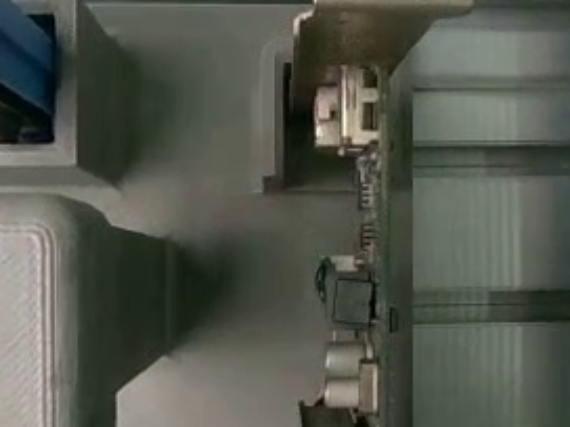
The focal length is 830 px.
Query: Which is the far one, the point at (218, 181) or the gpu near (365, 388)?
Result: The point at (218, 181).
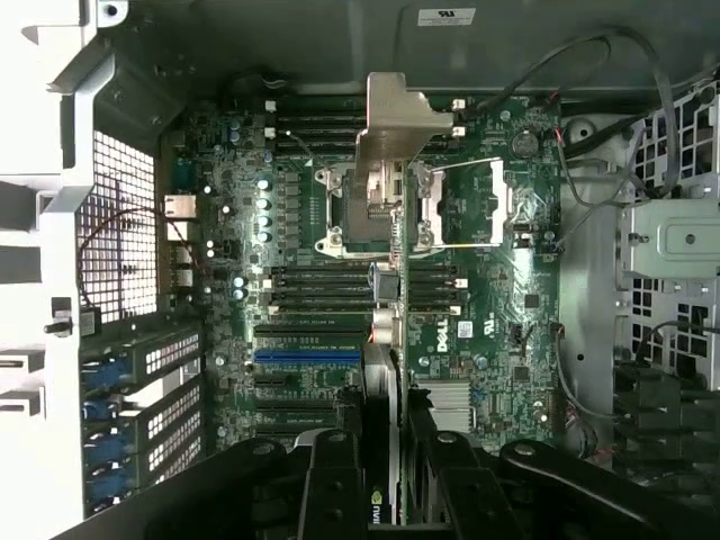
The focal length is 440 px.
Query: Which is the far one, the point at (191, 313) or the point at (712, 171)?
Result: The point at (191, 313).
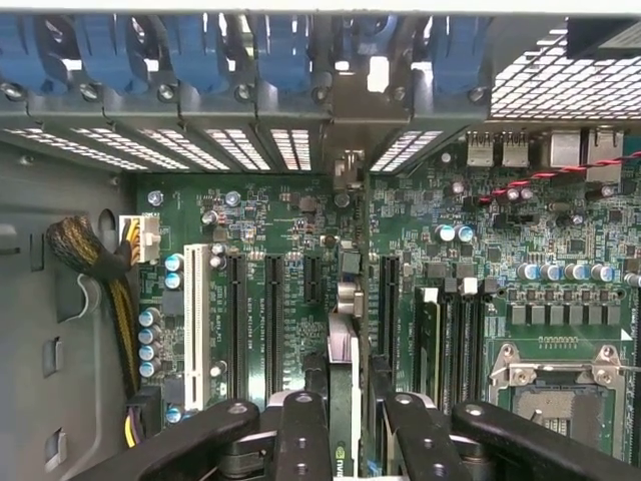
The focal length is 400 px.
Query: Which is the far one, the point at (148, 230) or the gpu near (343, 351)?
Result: The point at (148, 230).
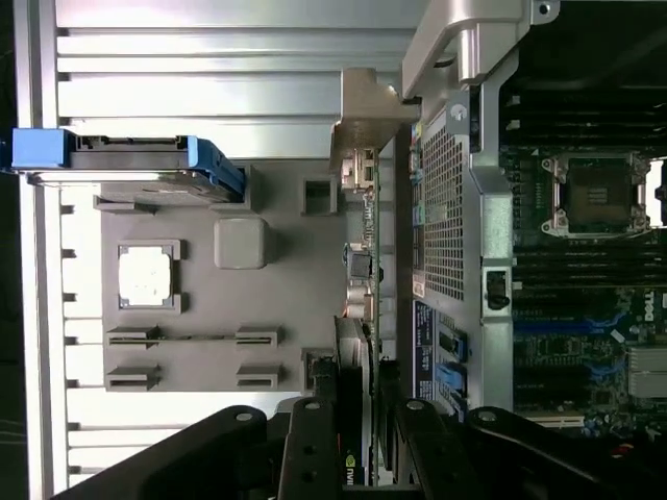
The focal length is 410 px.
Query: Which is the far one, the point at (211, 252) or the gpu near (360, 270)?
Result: The point at (211, 252).
